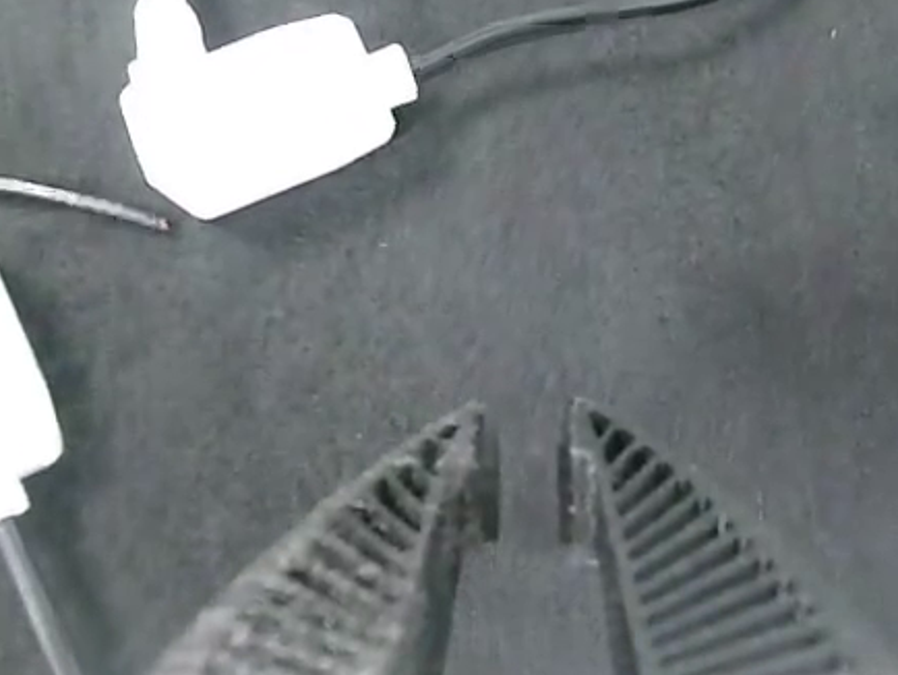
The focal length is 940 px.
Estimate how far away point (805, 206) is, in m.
0.213
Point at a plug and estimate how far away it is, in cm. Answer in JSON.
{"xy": [234, 125], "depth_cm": 19.2}
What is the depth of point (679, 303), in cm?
21.1
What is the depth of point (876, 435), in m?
0.207
